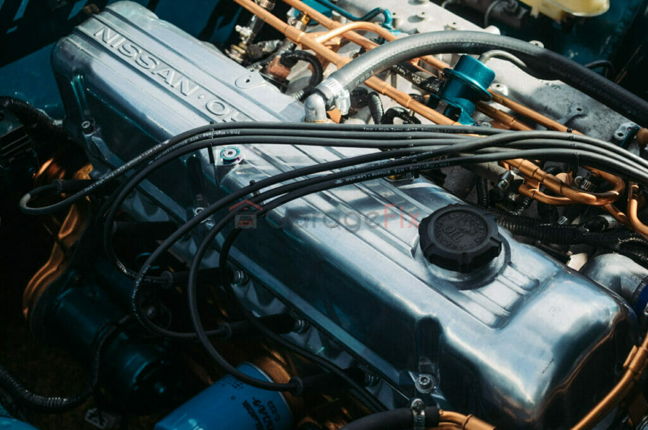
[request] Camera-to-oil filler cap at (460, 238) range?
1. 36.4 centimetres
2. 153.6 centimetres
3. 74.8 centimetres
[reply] 3
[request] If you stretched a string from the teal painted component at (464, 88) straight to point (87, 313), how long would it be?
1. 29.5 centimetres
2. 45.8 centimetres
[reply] 2
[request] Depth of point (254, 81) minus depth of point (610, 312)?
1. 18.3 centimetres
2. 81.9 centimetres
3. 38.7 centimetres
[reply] 1
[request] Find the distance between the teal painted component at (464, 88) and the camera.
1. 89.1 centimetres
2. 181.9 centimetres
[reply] 1
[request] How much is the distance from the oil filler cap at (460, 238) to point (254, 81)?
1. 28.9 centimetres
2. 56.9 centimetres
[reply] 1
